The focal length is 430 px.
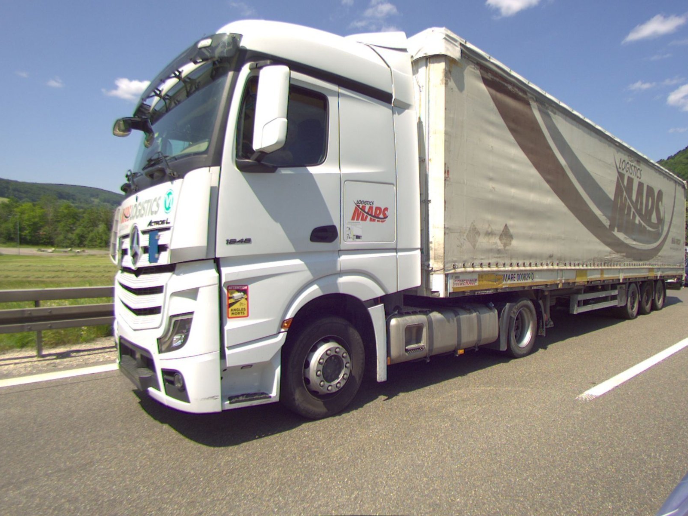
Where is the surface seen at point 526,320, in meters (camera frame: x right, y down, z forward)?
(2.90, 0.97, 6.67)

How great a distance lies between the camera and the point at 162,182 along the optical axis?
4.18 m

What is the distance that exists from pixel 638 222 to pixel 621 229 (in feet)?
4.72

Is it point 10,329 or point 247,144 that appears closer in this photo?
point 247,144

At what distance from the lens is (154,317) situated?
4.19 metres

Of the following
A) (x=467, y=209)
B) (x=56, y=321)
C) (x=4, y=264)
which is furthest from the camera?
(x=4, y=264)

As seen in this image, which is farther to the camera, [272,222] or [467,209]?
[467,209]

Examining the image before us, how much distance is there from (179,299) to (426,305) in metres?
2.80

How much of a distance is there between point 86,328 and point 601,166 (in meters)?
10.0

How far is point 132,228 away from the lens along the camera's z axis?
4863mm

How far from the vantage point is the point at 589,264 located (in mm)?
7873

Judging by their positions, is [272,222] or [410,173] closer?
[272,222]

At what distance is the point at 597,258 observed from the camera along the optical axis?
8.16 metres

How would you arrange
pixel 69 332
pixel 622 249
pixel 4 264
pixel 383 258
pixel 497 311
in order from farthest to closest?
pixel 4 264, pixel 622 249, pixel 69 332, pixel 497 311, pixel 383 258

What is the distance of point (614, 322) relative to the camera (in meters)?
9.28

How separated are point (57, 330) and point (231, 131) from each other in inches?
222

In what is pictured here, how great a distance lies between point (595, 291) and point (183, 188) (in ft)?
31.1

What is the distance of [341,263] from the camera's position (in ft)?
13.3

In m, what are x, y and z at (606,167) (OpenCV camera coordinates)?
(5.37, -1.77, 8.45)

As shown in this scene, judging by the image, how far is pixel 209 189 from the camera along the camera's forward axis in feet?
11.1

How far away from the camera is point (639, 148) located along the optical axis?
980cm

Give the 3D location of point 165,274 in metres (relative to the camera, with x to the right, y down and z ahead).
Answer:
(-1.63, 0.14, 3.98)

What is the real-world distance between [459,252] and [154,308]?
3403 millimetres
